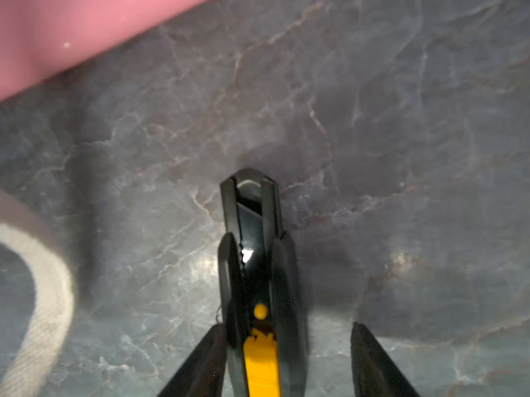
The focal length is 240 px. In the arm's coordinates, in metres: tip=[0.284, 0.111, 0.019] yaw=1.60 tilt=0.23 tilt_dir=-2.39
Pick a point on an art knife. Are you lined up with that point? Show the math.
Art knife: at (260, 277)
Where the gripper would land: (287, 341)
Gap right in the image ≈ -0.010 m
Gap up in the image ≈ 0.025 m
Image right, in the arm's axes = (cos(yaw), sin(yaw)) = (cos(1.60), sin(1.60)) = (-0.029, 1.000)
Image up, in the arm's axes = (-sin(yaw), cos(yaw)) = (-1.000, -0.029)
Move = gap right · image right + gap up · image up = -0.010 · (-0.029, 1.000) + 0.025 · (-1.000, -0.029) = (-0.025, -0.011) m
Target = tip + move = (0.284, 0.111) + (-0.025, -0.011) = (0.259, 0.100) m
Distance to move = √((-0.025)² + (-0.011)²) = 0.027 m
Lined up (within 0.02 m)? 0.027 ≥ 0.02, so no
